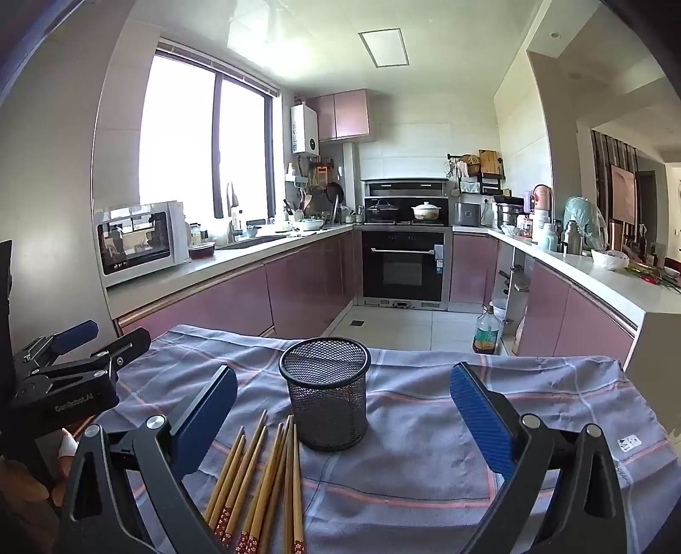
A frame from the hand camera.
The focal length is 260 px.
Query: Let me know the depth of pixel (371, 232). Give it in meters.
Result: 2.332 m
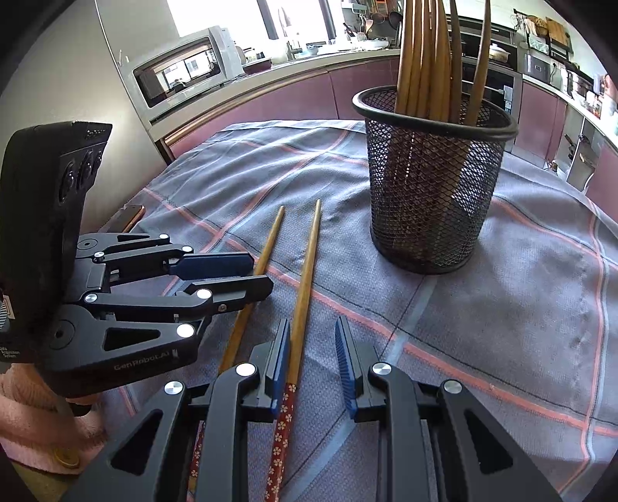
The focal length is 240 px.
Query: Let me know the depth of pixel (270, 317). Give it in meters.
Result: 0.144 m
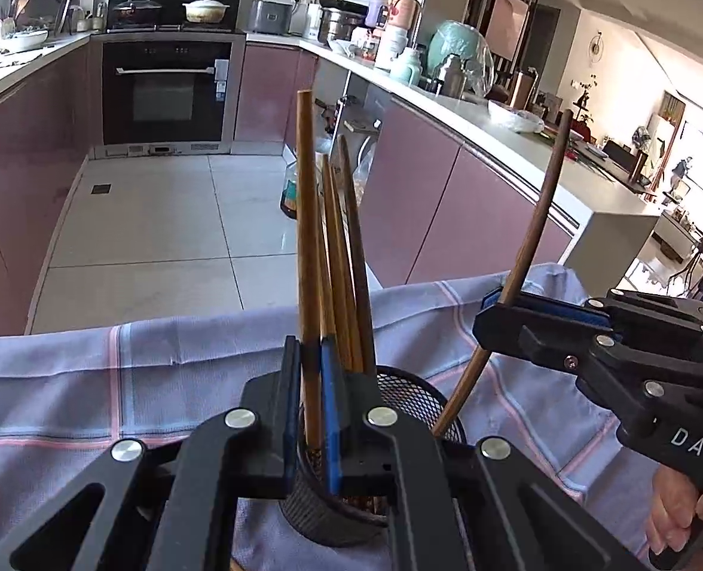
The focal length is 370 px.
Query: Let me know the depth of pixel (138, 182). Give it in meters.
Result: 1.697 m
